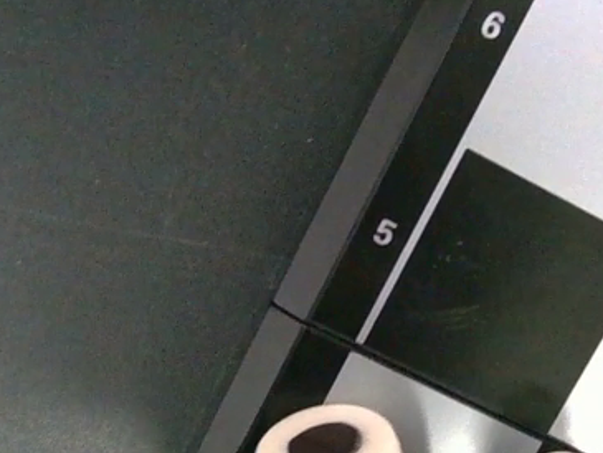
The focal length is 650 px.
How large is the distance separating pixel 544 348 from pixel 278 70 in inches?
2.32

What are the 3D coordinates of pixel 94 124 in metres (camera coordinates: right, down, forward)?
(-0.033, -0.016, 0.105)

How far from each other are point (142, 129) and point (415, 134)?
0.044 m

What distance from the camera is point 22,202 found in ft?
0.349

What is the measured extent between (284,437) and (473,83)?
5.6cm

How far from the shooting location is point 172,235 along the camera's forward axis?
10.7 cm

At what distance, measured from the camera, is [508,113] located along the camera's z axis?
0.296 ft

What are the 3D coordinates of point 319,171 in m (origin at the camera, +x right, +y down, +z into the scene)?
(0.003, -0.009, 0.106)

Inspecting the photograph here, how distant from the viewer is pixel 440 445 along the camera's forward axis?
0.094 metres

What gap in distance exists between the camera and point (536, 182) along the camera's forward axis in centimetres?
9.1

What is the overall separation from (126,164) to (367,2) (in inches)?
1.81

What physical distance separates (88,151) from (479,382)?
71 mm

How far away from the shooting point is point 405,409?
94mm

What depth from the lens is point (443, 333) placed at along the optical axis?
0.304 ft

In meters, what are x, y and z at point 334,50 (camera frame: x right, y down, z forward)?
(0.005, -0.028, 0.104)

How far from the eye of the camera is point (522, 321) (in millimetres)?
92

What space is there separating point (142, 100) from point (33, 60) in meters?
0.018

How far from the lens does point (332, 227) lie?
9.2 cm
